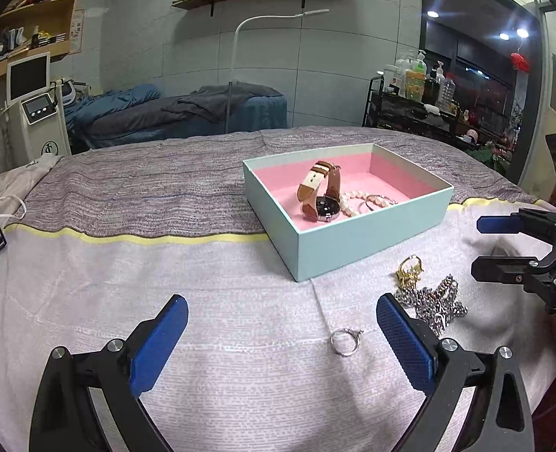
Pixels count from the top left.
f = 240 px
Of the box at <358, 241> and the bed at <205, 325>, the camera is farther from the box.
Measured point to point, the bed at <205, 325> and the box at <358, 241> are 5.1 inches apart.
The distance from the camera to pixel <327, 365> is 4.7 inches.
Pixel <303, 283> appears at a camera distance of 7.0 inches.
